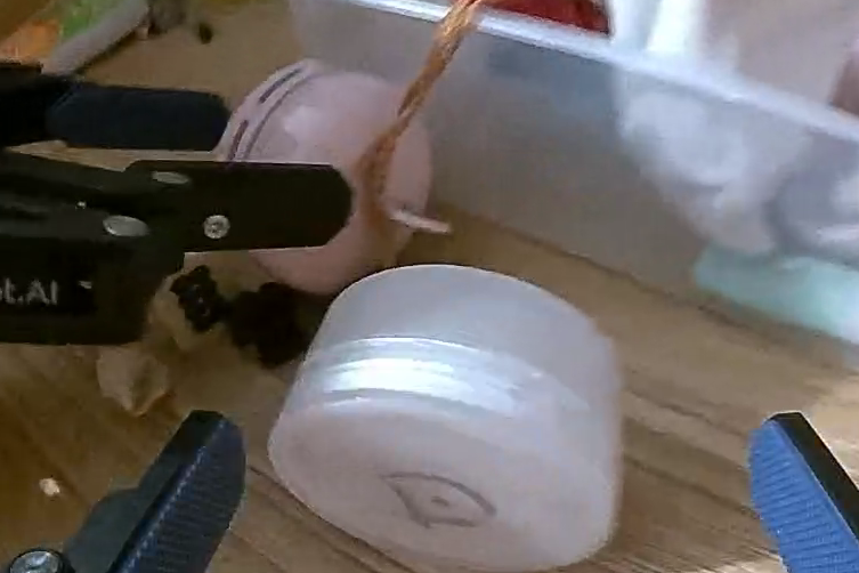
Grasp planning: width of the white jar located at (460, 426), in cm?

5.9 cm, roughly.

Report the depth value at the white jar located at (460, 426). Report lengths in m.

Maybe 0.106 m.

